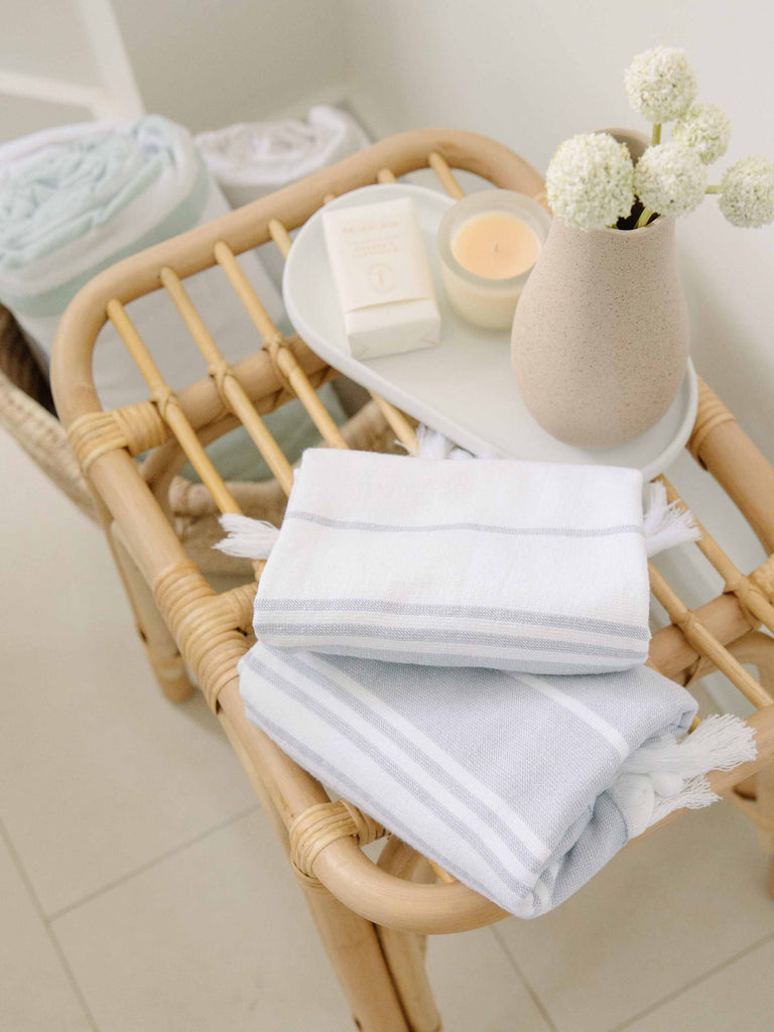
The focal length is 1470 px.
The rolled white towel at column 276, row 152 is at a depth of 53.0 inches.
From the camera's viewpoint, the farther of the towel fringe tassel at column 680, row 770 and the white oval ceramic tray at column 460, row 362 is the white oval ceramic tray.
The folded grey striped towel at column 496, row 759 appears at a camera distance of 28.8 inches.
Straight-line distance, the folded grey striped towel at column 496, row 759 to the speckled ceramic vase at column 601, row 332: 9.0 inches.
